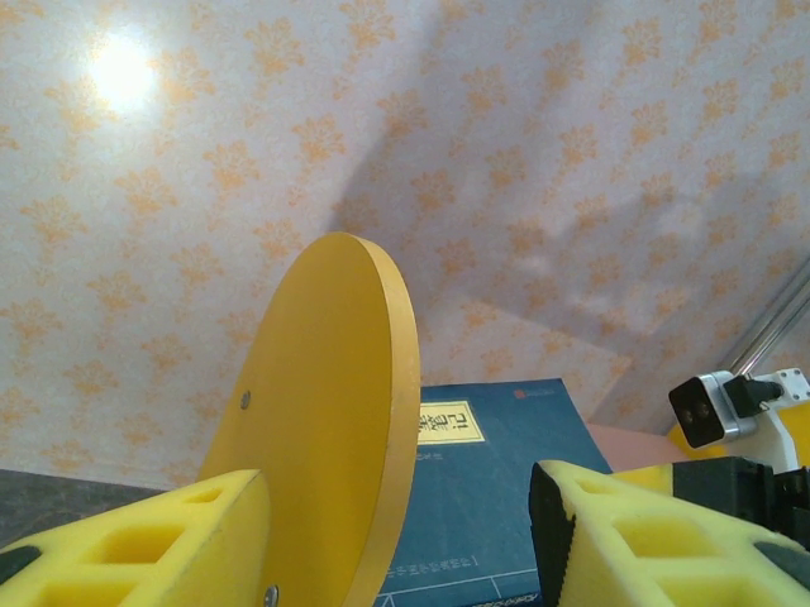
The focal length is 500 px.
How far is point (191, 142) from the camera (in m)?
0.499
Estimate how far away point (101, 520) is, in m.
0.071
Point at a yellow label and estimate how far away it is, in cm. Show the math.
Pixel: (446, 423)
Opposite edges: (448, 402), (451, 443)
Apparent span = sqrt((451 - 448)^2 + (443 - 402)^2) = 41 px
True span: about 2.4 cm
Depth = focal length * true span / apparent span = 500 * 2.4 / 41 = 29.3 cm
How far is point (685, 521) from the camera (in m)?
0.068
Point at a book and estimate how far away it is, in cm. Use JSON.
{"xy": [465, 550], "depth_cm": 24.6}
